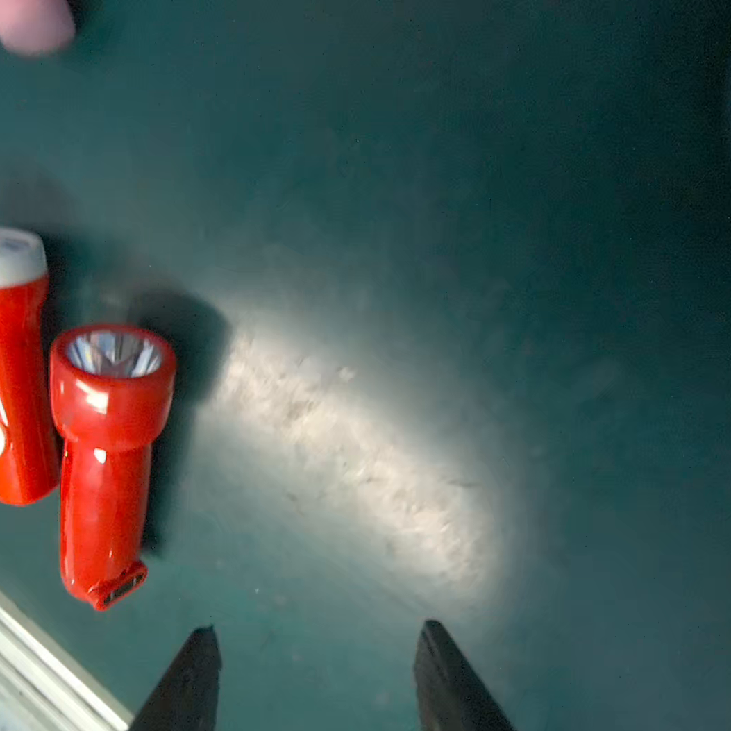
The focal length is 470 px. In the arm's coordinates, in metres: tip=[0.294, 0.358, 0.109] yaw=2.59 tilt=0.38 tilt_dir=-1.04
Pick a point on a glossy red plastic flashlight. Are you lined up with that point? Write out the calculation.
Glossy red plastic flashlight: pixel (112, 362)
Where the gripper would land: (399, 470)
Error right in the image ≈ -0.106 m
Error up in the image ≈ 0.037 m
Image right, in the arm's axes = (cos(yaw), sin(yaw)) = (cos(2.59), sin(2.59)) = (-0.852, 0.524)
Image up, in the arm's axes = (-sin(yaw), cos(yaw)) = (-0.524, -0.852)
Move = error right · image right + error up · image up = -0.106 · (-0.852, 0.524) + 0.037 · (-0.524, -0.852) = (0.071, -0.087) m
Target = tip + move = (0.294, 0.358) + (0.071, -0.087) = (0.365, 0.271) m
Distance to move = √(0.071² + (-0.087)²) = 0.112 m
Lined up (within 0.02 m)? 0.112 ≥ 0.02, so no
